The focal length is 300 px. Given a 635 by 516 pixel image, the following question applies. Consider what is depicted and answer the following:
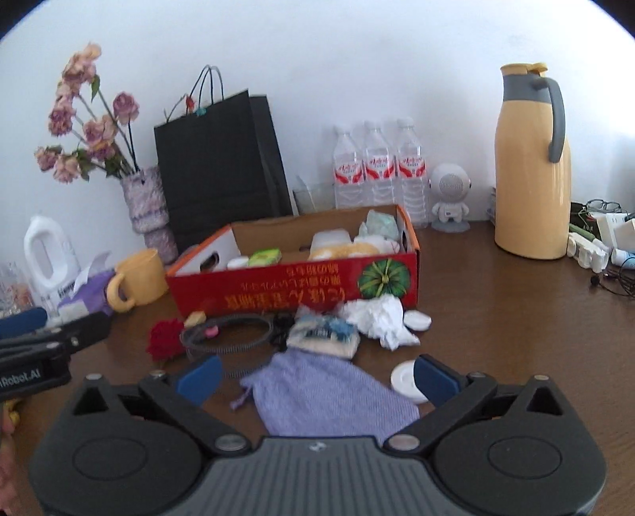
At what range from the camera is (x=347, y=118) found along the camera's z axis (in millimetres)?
543

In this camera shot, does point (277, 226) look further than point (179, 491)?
Yes

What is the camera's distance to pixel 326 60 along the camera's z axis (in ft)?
1.59

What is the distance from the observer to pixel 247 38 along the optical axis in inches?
18.69

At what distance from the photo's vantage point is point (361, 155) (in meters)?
0.54

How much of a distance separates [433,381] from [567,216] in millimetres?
455

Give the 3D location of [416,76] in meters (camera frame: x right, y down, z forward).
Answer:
(0.201, -0.431, 0.470)

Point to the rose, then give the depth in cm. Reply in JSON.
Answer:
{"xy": [164, 341], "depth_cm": 31.1}

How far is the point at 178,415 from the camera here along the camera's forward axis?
0.208 ft

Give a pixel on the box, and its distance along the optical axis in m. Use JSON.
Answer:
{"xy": [293, 292], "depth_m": 0.350}

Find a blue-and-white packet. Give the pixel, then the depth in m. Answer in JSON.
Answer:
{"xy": [323, 335], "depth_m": 0.281}

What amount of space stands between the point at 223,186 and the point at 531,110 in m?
0.57

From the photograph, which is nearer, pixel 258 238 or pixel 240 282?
pixel 240 282

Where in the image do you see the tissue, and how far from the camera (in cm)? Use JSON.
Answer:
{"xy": [377, 318], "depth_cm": 28.0}

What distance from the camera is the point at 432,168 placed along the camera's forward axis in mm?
545

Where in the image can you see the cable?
(230, 337)

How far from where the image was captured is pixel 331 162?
1.863 feet

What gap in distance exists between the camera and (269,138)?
54.4 centimetres

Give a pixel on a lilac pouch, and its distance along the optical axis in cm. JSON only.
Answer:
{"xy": [333, 391], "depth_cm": 24.0}

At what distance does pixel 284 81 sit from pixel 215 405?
61.6cm

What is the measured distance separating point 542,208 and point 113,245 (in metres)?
1.14

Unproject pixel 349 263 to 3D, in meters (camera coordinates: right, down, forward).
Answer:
(0.033, -0.025, 0.320)

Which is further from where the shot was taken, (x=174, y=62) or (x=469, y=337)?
(x=174, y=62)
